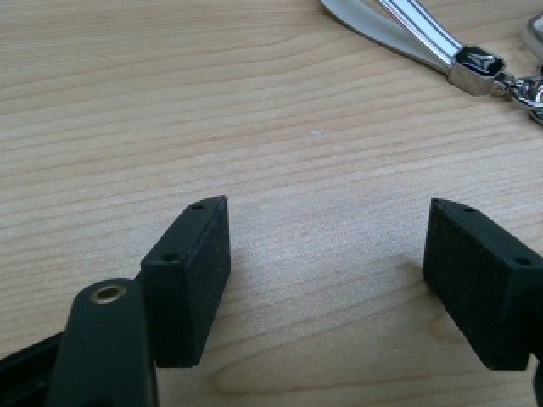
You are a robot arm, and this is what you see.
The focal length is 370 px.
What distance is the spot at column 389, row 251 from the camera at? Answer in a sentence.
The spot at column 389, row 251 lies at roughly 109 millimeters from the camera.
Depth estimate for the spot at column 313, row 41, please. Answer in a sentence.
In camera coordinates, the spot at column 313, row 41 has a depth of 159 millimeters.
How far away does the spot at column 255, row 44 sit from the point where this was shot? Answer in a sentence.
The spot at column 255, row 44 is at a depth of 159 millimeters.
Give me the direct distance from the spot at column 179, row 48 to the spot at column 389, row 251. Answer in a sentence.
Between the spot at column 179, row 48 and the spot at column 389, row 251, the distance is 122 millimeters.
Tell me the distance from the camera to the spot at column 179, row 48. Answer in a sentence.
The spot at column 179, row 48 has a depth from the camera of 160 millimeters.
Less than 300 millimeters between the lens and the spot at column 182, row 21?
yes
